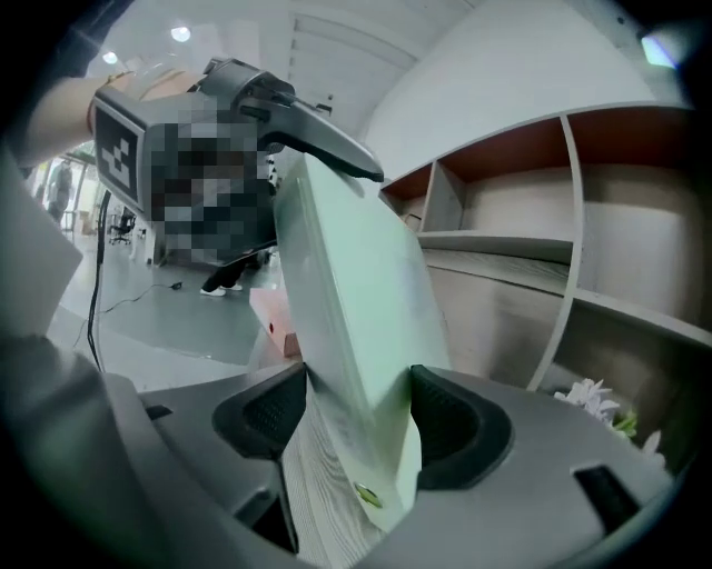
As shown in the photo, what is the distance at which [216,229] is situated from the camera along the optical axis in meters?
0.087

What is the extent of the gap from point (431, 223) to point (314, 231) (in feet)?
1.268

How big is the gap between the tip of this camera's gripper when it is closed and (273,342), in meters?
0.346

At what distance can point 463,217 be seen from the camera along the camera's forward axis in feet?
1.340

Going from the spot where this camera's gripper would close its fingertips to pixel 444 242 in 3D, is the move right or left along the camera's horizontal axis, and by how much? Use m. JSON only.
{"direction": "right", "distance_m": 0.211}

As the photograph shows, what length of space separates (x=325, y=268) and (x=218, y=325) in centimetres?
142.9

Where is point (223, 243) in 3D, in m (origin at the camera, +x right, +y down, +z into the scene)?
(-0.089, -0.027, 0.093)

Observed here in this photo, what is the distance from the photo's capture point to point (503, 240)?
0.215 m

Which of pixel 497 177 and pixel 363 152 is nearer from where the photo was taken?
pixel 363 152

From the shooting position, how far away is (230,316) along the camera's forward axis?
4.000 ft

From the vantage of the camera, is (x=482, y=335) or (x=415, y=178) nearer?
(x=482, y=335)

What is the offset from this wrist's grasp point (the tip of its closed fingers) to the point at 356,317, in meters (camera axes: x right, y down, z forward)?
(0.007, -0.039, -0.032)

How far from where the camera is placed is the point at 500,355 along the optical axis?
27.0cm

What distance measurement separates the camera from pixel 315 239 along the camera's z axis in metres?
0.072

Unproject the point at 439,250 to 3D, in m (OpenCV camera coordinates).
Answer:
(0.238, -0.100, 0.454)

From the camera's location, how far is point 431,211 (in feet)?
1.222

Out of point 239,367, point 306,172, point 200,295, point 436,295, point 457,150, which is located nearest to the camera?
point 306,172

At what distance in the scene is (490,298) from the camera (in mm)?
315

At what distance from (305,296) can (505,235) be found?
0.283m

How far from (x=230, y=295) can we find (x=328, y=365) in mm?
2109

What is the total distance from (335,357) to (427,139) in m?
0.917

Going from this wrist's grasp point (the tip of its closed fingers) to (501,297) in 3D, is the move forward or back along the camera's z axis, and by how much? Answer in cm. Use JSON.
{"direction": "forward", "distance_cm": 18.5}

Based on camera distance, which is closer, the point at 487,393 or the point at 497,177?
the point at 487,393

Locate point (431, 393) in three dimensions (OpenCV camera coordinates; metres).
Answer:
(0.035, 0.052, 0.068)

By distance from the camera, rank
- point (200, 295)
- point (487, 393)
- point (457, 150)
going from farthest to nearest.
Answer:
point (200, 295)
point (457, 150)
point (487, 393)

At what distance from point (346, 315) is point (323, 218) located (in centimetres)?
4.5

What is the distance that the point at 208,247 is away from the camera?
0.284 ft
